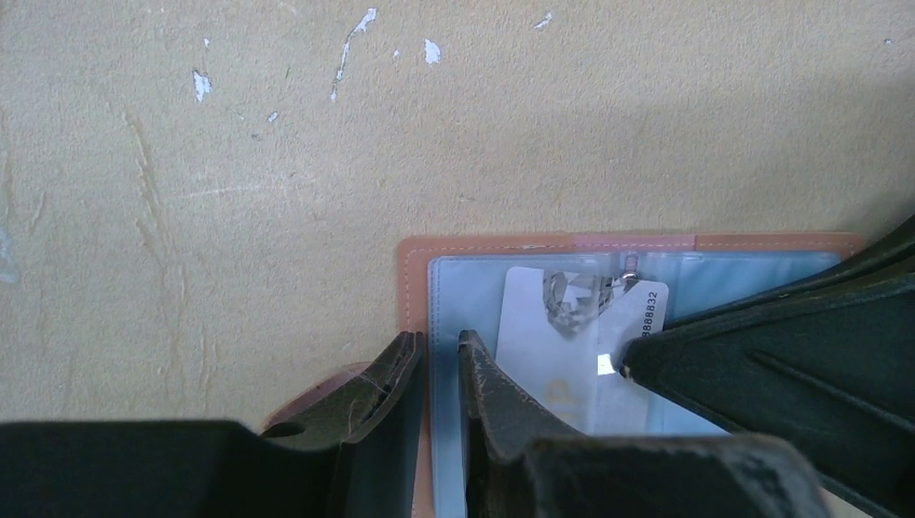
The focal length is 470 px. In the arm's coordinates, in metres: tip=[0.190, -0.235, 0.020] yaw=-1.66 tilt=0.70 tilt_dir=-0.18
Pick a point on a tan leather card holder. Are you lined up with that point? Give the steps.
Tan leather card holder: at (410, 283)
Where the gripper would land if lowered straight down: (439, 335)
Offset right in the image ≈ -0.010 m
Offset up in the image ≈ 0.017 m
Image right, in the arm's axes = (cos(yaw), sin(yaw)) = (cos(-1.66), sin(-1.66)) = (-0.089, -0.996)
Image up, in the arm's axes = (-sin(yaw), cos(yaw)) = (0.996, -0.089)
Move = offset right · image right + offset up · image up = -0.010 · (-0.089, -0.996) + 0.017 · (0.996, -0.089) = (0.018, 0.008) m
New position = tip + move = (0.190, -0.235) + (0.018, 0.008) = (0.208, -0.227) m
Length of the move = √(0.018² + 0.008²) = 0.01970 m
Lined up (within 0.02 m)? 0.01970 < 0.02, so yes
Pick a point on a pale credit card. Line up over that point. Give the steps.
Pale credit card: at (562, 336)
Where the gripper would land if lowered straight down: (439, 335)
Offset right in the image ≈ 0.041 m
Offset up in the image ≈ 0.000 m
Image right, in the arm's axes = (cos(yaw), sin(yaw)) = (cos(-1.66), sin(-1.66)) = (-0.089, -0.996)
Image up, in the arm's axes = (-sin(yaw), cos(yaw)) = (0.996, -0.089)
Move = offset right · image right + offset up · image up = 0.041 · (-0.089, -0.996) + 0.000 · (0.996, -0.089) = (-0.004, -0.041) m
New position = tip + move = (0.190, -0.235) + (-0.004, -0.041) = (0.186, -0.276) m
Length of the move = √((-0.004)² + (-0.041)²) = 0.041 m
Already lined up (within 0.02 m)? 0.041 ≥ 0.02, so no
